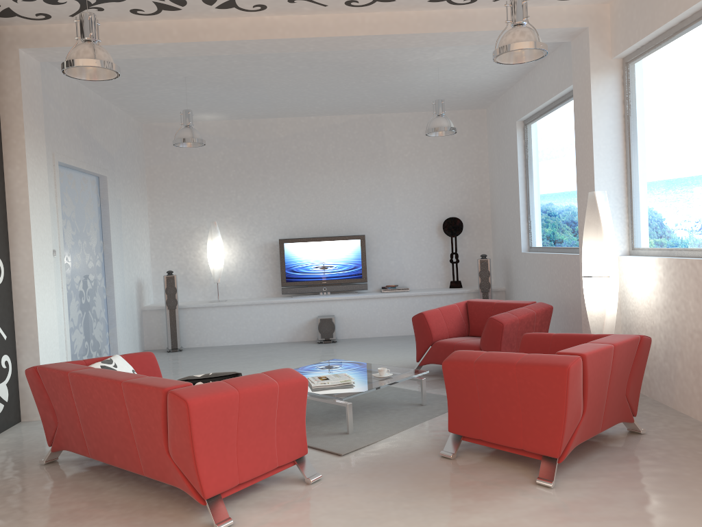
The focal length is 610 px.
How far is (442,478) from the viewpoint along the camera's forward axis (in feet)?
12.0

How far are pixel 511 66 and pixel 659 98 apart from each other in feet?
8.81

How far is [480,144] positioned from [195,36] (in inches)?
223

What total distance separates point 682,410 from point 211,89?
6308mm

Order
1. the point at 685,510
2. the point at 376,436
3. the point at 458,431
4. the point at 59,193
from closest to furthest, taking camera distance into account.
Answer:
the point at 685,510
the point at 458,431
the point at 376,436
the point at 59,193

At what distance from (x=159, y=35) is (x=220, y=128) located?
4309mm

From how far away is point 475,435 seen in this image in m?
3.94

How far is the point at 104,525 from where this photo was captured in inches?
128

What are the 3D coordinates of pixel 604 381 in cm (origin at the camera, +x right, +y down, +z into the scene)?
(157, 73, 375)

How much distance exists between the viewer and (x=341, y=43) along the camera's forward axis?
5.65m

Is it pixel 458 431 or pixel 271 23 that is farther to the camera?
pixel 271 23

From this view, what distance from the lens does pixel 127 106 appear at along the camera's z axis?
842 cm

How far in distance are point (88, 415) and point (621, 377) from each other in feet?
11.0

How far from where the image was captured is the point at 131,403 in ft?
11.1

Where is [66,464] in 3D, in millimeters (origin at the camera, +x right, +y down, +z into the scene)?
(-1996, 1405, 4260)

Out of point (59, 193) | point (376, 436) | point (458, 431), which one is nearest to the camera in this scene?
point (458, 431)

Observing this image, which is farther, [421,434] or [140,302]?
[140,302]

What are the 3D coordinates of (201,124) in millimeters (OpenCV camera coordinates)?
(-2371, -2207, 9667)

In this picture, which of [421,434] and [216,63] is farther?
[216,63]

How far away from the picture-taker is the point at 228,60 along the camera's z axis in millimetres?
6640

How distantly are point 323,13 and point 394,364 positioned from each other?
389cm

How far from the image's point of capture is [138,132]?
370 inches

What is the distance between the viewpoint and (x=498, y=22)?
5.51m
